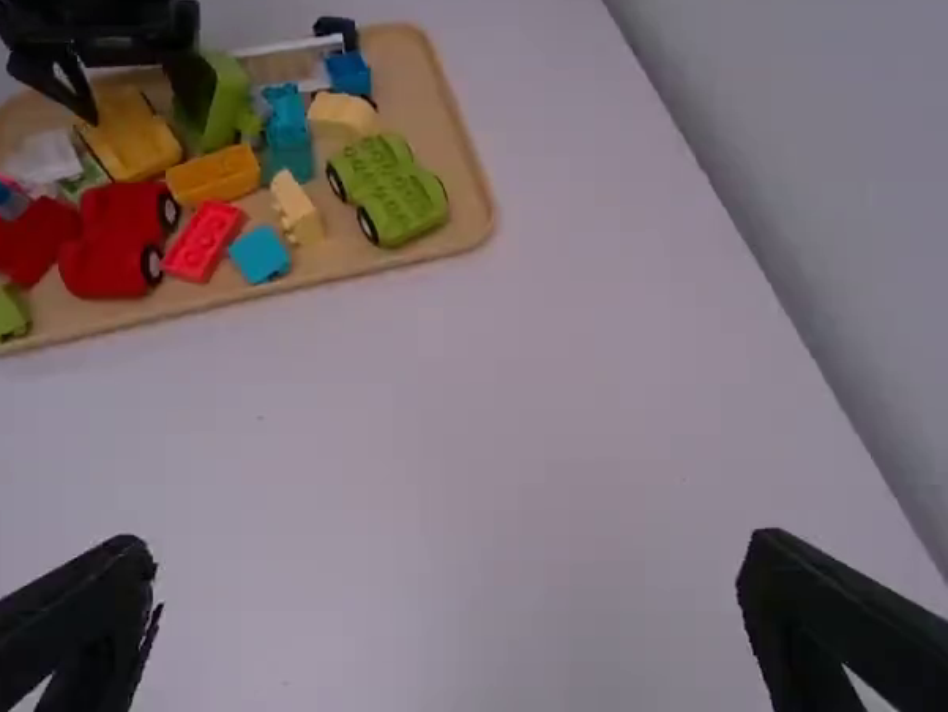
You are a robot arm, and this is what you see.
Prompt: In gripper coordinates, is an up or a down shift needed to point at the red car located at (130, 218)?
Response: down

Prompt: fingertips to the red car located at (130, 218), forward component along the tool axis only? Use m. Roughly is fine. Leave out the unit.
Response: 0.35

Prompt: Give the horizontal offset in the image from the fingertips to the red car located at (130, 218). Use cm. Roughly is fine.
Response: left 22

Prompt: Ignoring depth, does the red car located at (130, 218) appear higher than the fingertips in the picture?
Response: yes

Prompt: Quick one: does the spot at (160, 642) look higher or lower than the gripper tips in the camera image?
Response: lower

